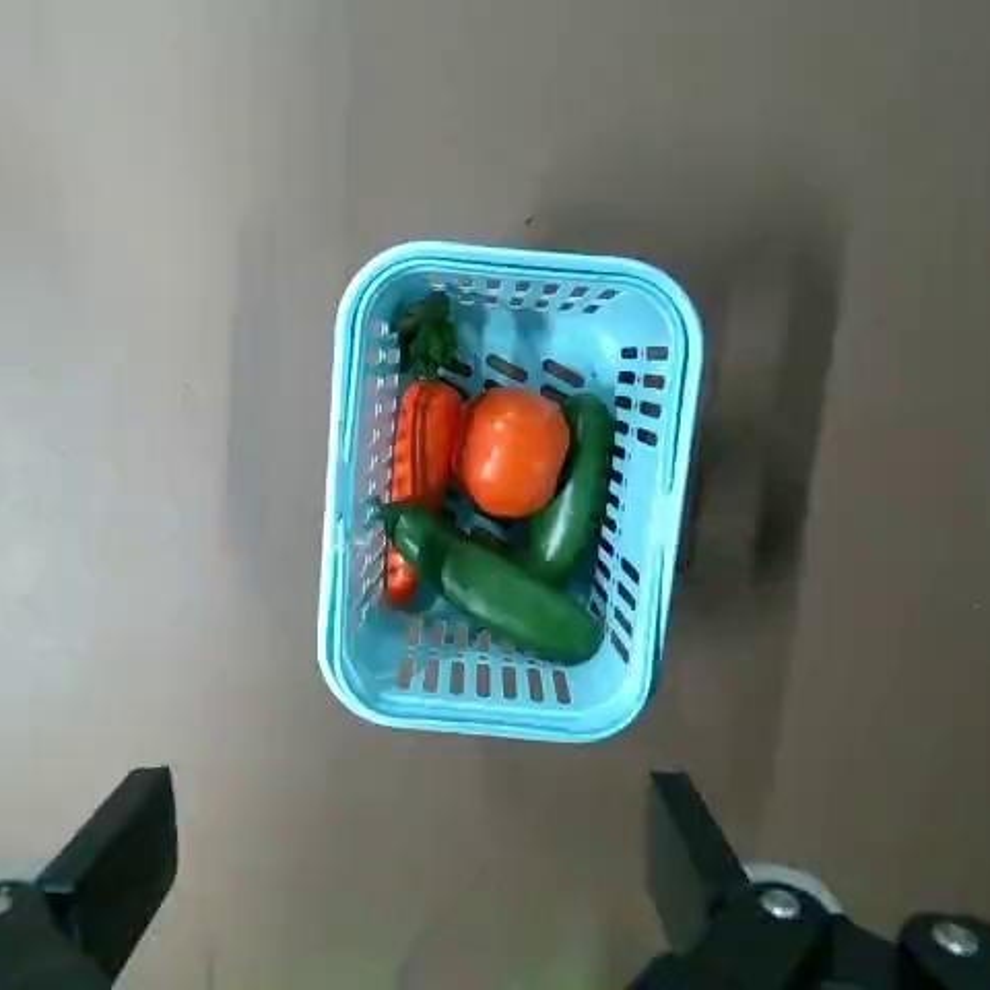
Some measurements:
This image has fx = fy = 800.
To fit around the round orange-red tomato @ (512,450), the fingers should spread 3 inches.
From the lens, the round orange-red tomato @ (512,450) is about 20 inches away.
